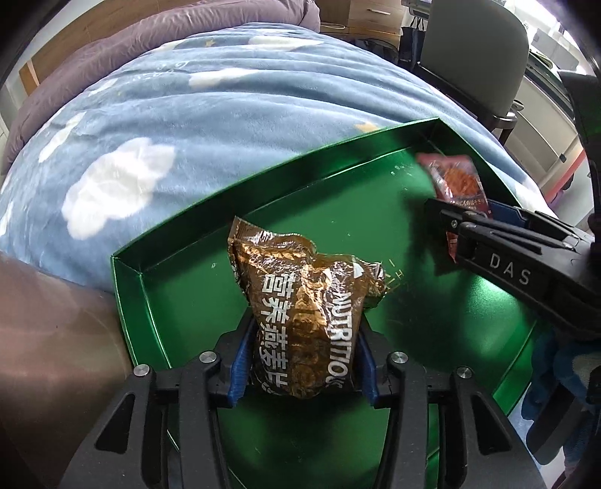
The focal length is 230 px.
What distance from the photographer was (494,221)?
0.085 meters

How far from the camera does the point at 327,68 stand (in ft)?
0.838

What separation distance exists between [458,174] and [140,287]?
242 millimetres

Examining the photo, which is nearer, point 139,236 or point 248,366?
point 248,366

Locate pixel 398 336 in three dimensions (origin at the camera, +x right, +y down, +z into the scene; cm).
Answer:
(5.8, 5.0, 12.4)

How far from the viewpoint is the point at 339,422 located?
0.105 metres

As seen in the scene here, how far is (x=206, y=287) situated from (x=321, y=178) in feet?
0.367

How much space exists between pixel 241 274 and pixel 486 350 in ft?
0.561

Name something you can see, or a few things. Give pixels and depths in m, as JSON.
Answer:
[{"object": "red packet", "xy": [456, 180], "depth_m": 0.135}, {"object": "green tray", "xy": [180, 285], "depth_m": 0.136}, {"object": "brown-gold oatmeal packet", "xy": [300, 320], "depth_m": 0.081}]

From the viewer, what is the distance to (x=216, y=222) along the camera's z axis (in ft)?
0.473

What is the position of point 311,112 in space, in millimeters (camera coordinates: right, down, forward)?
(10, -136, 193)

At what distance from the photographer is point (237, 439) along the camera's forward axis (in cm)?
9.9

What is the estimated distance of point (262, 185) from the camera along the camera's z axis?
140 millimetres

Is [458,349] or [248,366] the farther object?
[458,349]

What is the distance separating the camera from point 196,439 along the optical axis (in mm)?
38

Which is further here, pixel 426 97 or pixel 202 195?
pixel 426 97

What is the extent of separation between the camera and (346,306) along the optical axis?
0.271 ft

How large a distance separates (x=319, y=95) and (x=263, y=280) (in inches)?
8.96
